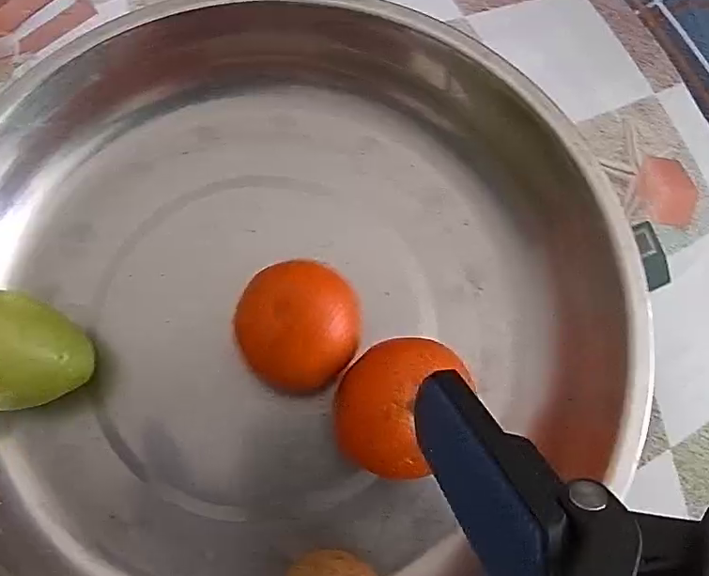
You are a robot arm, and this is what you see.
**Question:** Taking depth into account, what's the distance between the spot at pixel 184,178 and the spot at pixel 559,297 (inches)? Leave out the unit.
**Answer:** 5.1

**Question:** Taking depth into account, what's the distance between the spot at pixel 139,347 and the spot at pixel 90,396 (inches)? Leave out the unit.
**Answer:** 0.9

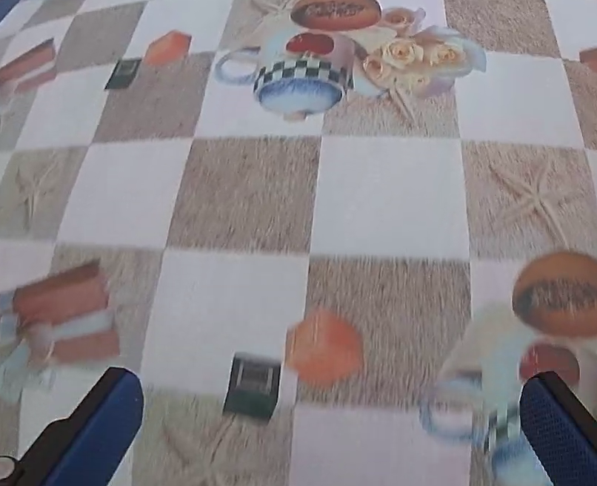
**Question:** Taking depth into account, what's the distance between the spot at pixel 96,35 and the spot at pixel 531,154 (inches)? Leave out the unit.
**Answer:** 10.9

**Question:** Taking depth into account, what's the distance between the spot at pixel 150,299 and the spot at pixel 326,241 (inches)? Leave out the unit.
**Answer:** 3.1

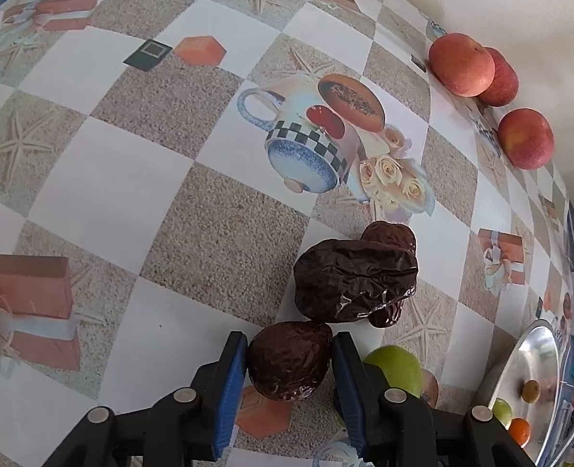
**Question:** Taking depth into account, what's the distance between the spot at pixel 193,45 and the spot at pixel 64,231 (inches)? Leave out the unit.
**Answer:** 4.9

**Question:** Taking depth into account, what's the distance between the spot at pixel 470,387 and the spot at pixel 483,201 (inches)? Leave out the unit.
**Answer:** 6.1

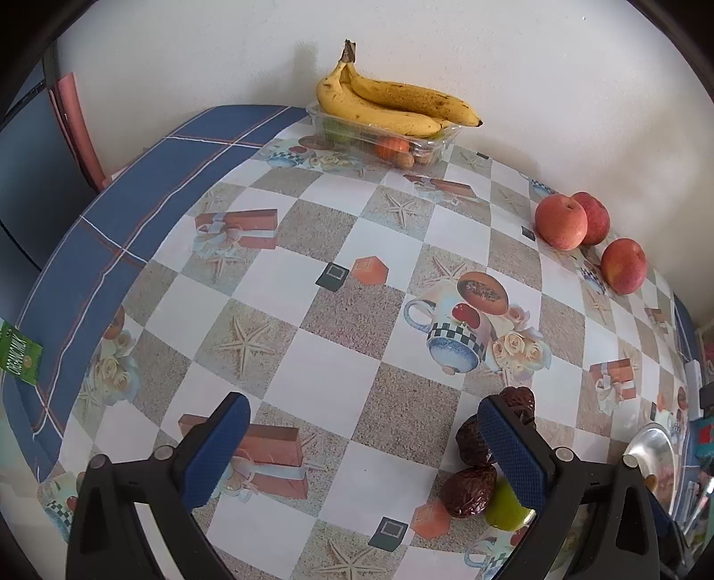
**Question:** Taking depth into account, what's the distance between the spot at pixel 583,349 and the spot at pixel 319,388 (inches)? Leave out the unit.
**Answer:** 9.9

**Question:** Taking depth into account, what's the distance between the spot at pixel 494,402 and the spot at pixel 284,478 (inches)? Leave out the unit.
**Answer:** 5.3

